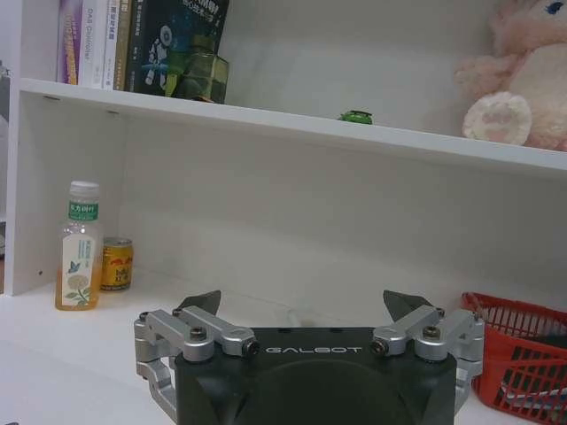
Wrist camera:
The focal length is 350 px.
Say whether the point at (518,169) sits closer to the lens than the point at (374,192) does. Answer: Yes.
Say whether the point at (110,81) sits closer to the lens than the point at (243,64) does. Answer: Yes.
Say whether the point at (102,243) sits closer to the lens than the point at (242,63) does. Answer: Yes.
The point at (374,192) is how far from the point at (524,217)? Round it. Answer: 25 cm.
